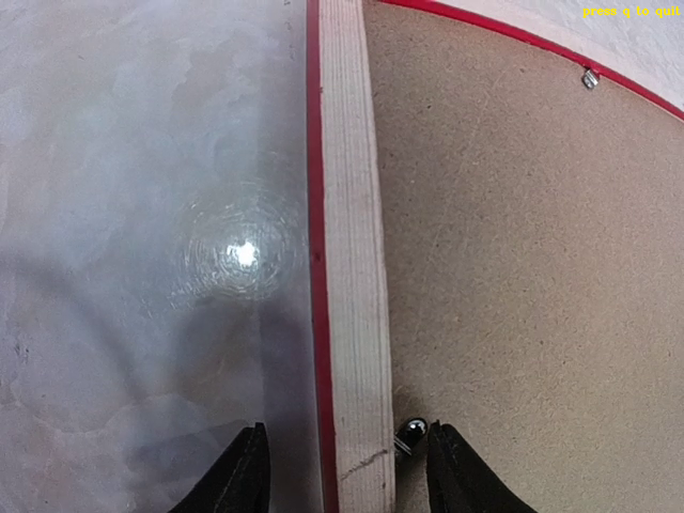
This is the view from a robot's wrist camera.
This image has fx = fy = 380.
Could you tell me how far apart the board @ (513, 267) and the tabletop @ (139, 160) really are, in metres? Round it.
about 0.12 meters
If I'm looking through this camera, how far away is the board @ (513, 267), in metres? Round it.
about 0.11 meters
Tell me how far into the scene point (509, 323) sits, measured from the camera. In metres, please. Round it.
about 0.11 meters
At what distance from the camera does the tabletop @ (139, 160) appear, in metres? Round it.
about 0.10 meters
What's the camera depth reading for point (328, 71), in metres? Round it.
about 0.10 meters
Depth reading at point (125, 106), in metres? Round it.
about 0.10 meters
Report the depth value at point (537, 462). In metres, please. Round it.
about 0.11 meters
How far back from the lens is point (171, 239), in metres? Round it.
about 0.10 meters
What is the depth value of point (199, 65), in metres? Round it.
about 0.11 meters
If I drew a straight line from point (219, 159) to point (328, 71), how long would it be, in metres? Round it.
about 0.04 meters
